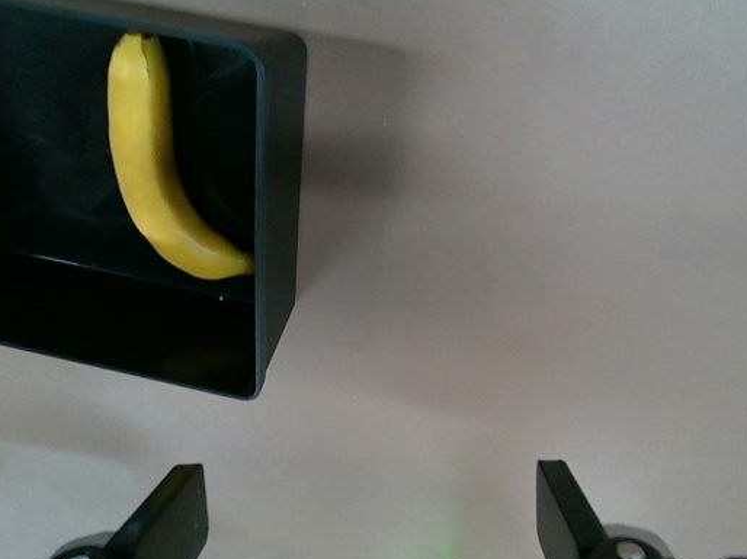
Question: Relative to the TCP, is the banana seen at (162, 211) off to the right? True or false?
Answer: false

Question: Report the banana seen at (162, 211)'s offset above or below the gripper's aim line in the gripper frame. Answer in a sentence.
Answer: The TCP, moving up or down in the gripper frame to center on the banana seen at (162, 211), needs to go 0.072 meters up.

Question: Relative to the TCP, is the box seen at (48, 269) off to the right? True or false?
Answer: false

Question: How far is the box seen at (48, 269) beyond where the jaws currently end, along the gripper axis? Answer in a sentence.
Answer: In the pointing direction, the distance still to close between the jaws and the box seen at (48, 269) is 0.324 meters.

